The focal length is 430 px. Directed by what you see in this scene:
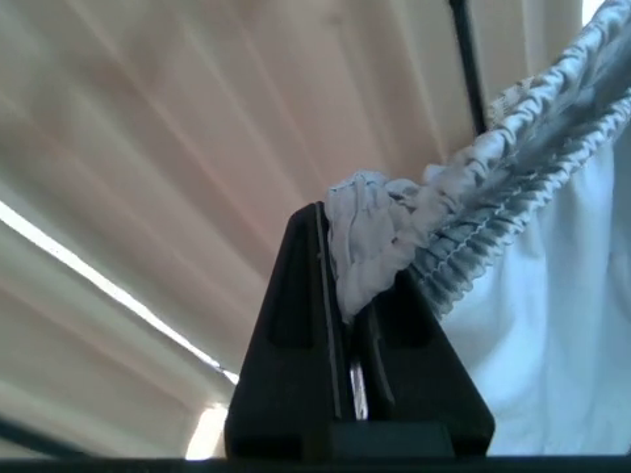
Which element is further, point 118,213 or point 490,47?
point 490,47

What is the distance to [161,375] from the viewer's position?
90.1 cm

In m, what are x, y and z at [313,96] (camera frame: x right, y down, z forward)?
(-0.005, -0.270, 0.814)

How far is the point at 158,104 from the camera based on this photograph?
2.205 feet

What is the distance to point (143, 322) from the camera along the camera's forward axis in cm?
80.3

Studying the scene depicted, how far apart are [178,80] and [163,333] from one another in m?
0.485

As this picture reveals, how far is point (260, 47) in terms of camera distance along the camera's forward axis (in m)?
0.717

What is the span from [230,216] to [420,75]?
51.4 cm

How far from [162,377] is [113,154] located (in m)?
0.508

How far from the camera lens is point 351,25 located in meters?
0.790

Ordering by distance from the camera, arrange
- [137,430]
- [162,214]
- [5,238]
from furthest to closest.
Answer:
[137,430]
[162,214]
[5,238]

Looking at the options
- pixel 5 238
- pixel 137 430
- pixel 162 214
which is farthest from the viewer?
pixel 137 430

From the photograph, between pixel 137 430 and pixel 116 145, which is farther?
pixel 137 430

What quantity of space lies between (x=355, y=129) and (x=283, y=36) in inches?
9.96

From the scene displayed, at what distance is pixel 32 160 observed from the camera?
1.960 feet

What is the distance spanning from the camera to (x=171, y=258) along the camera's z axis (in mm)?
807

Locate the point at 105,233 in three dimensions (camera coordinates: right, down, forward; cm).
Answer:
(-35.6, -0.6, 70.2)

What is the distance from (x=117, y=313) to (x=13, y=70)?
1.390ft

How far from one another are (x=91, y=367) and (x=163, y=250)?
27.7 cm

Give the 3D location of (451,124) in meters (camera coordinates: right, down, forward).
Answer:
(0.338, -0.281, 1.068)

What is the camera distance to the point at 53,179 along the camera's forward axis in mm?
623

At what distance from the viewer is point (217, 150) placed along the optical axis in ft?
2.465

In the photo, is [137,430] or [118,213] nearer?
[118,213]
